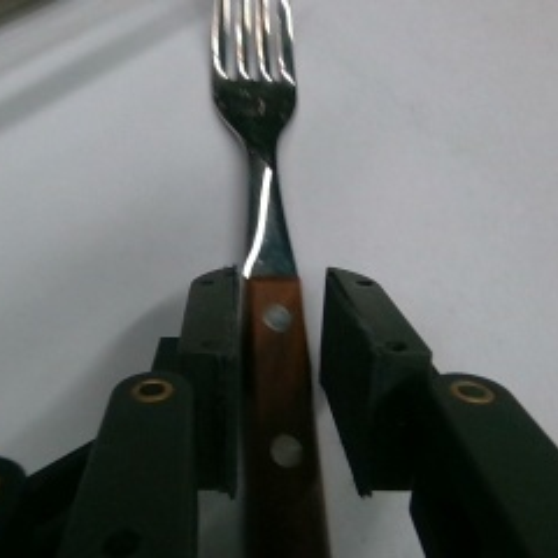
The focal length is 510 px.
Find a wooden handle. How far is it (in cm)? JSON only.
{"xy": [287, 514], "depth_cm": 8.1}
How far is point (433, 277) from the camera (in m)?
0.124
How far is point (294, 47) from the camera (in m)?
0.152
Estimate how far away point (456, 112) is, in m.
0.146
